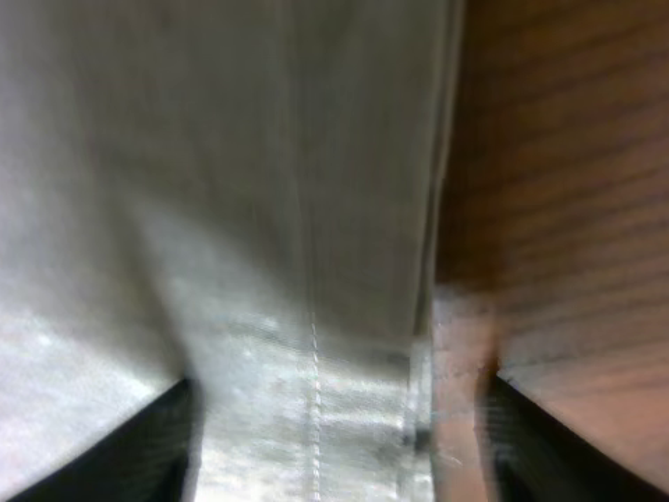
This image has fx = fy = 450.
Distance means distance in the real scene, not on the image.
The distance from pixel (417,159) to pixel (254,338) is 4cm.
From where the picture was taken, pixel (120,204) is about 7cm away.
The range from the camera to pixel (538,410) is 8cm.
